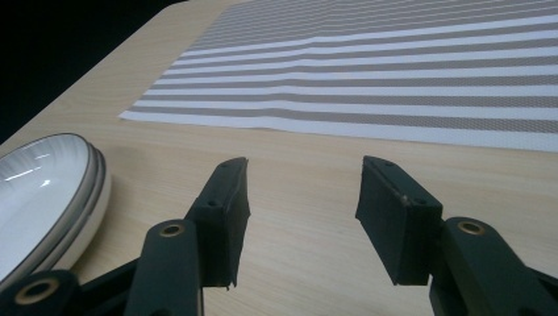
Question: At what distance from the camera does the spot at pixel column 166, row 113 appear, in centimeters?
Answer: 34.2 centimeters

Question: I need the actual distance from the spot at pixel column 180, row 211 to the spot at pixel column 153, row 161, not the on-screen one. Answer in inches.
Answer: 3.3 inches

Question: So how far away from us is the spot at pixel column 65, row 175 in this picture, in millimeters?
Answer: 291 millimeters

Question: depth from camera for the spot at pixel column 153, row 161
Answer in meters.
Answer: 0.289 meters

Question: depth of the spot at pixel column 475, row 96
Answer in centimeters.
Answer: 20.7 centimeters

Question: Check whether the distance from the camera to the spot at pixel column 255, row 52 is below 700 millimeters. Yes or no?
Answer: yes

